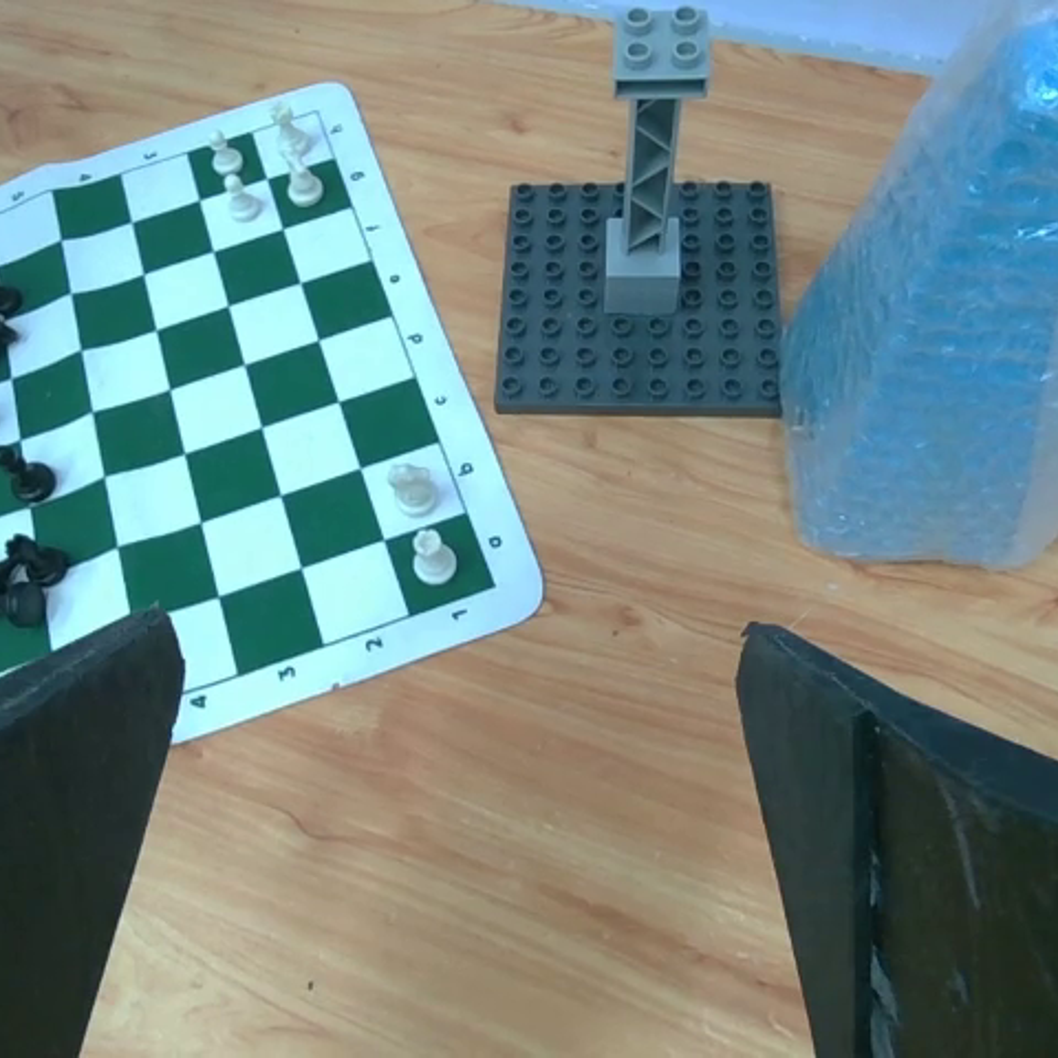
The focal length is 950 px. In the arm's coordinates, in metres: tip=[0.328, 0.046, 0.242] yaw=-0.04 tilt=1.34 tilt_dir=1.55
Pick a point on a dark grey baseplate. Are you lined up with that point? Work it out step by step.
Dark grey baseplate: at (589, 362)
Where the gripper would land, going straight down: (519, 841)
Gap right in the picture ≈ 0.033 m
Gap up in the picture ≈ 0.200 m
Picture right, in the arm's axes = (cos(yaw), sin(yaw)) = (cos(-0.04), sin(-0.04)) = (0.999, -0.040)
Picture up, in the arm's axes = (-sin(yaw), cos(yaw)) = (0.040, 0.999)
Move = gap right × picture right + gap up × picture up = 0.033 × (0.999, -0.040) + 0.200 × (0.040, 0.999) = (0.041, 0.198) m
Target = tip + move = (0.328, 0.046) + (0.041, 0.198) = (0.369, 0.244) m
Length of the move = √(0.041² + 0.198²) = 0.202 m
Lined up (within 0.02 m)? 0.202 ≥ 0.02, so no
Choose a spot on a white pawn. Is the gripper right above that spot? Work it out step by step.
White pawn: at (435, 560)
Where the gripper would land, going straight down: (519, 841)
Gap right in the picture ≈ -0.033 m
Gap up in the picture ≈ 0.110 m
Picture right, in the arm's axes = (cos(yaw), sin(yaw)) = (cos(-0.04), sin(-0.04)) = (0.999, -0.040)
Picture up, in the arm's axes = (-sin(yaw), cos(yaw)) = (0.040, 0.999)
Move = gap right × picture right + gap up × picture up = -0.033 × (0.999, -0.040) + 0.110 × (0.040, 0.999) = (-0.029, 0.111) m
Target = tip + move = (0.328, 0.046) + (-0.029, 0.111) = (0.299, 0.157) m
Length of the move = √((-0.029)² + 0.111²) = 0.115 m
Lined up (within 0.02 m)? 0.115 ≥ 0.02, so no
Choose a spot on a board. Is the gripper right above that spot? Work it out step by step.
Board: at (225, 375)
Where the gripper would land, going straight down: (519, 841)
Gap right in the picture ≈ -0.138 m
Gap up in the picture ≈ 0.211 m
Picture right, in the arm's axes = (cos(yaw), sin(yaw)) = (cos(-0.04), sin(-0.04)) = (0.999, -0.040)
Picture up, in the arm's axes = (-sin(yaw), cos(yaw)) = (0.040, 0.999)
Move = gap right × picture right + gap up × picture up = -0.138 × (0.999, -0.040) + 0.211 × (0.040, 0.999) = (-0.129, 0.216) m
Target = tip + move = (0.328, 0.046) + (-0.129, 0.216) = (0.199, 0.262) m
Length of the move = √((-0.129)² + 0.216²) = 0.252 m
Lined up (within 0.02 m)? 0.252 ≥ 0.02, so no
